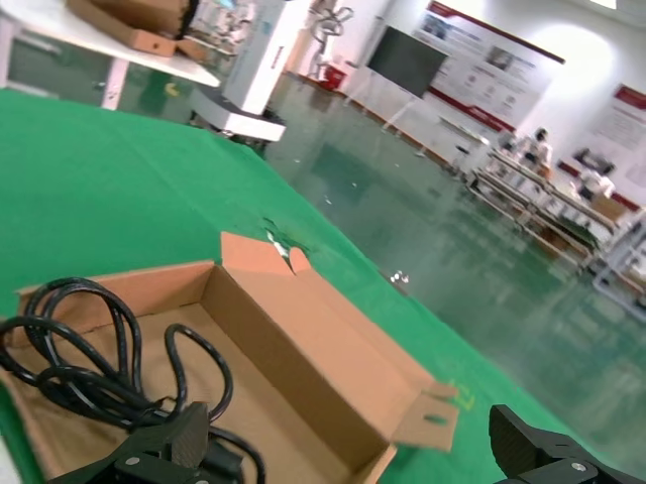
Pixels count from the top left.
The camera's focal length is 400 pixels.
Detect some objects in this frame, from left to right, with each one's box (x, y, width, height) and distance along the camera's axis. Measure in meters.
1. white table: [0, 0, 220, 110], 0.984 m
2. black power cable: [0, 277, 265, 207], 0.253 m
3. open cardboard box: [2, 234, 456, 250], 0.350 m
4. open cardboard box: [67, 0, 141, 62], 1.179 m
5. white robot base: [189, 86, 97, 56], 2.833 m
6. red bucket: [319, 66, 28, 25], 6.436 m
7. black display screen: [367, 26, 80, 72], 6.092 m
8. wall poster board: [415, 1, 150, 130], 5.831 m
9. metal workbench: [466, 151, 164, 118], 5.544 m
10. wall poster board: [564, 85, 82, 121], 5.255 m

